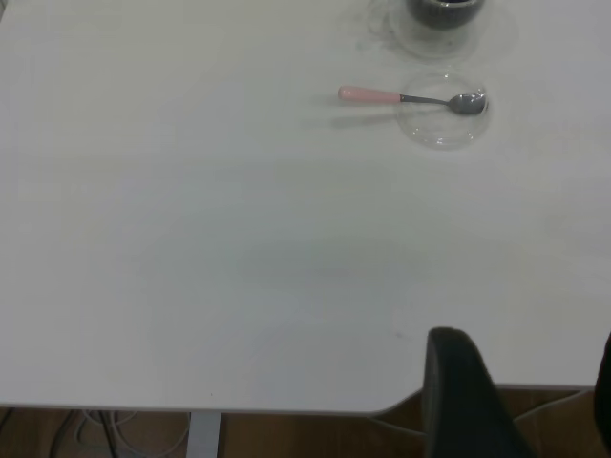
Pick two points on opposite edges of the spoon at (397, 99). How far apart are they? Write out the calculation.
Actual size ≈ 14.0 cm
Opposite edges: (338, 96), (485, 104)
Apparent size = √((485 − 338)² + (104 − 96)²) = 147 px
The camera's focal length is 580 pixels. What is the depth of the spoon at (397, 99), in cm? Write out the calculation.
Distance = focal length × actual size / apparent size = 580 × 14.0 / 147 = 55.2 cm
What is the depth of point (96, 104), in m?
0.576
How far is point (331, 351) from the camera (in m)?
0.467
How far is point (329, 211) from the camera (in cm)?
52.1
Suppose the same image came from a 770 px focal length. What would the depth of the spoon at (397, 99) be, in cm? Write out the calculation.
Distance = focal length × actual size / apparent size = 770 × 14.0 / 147 = 73.3 cm
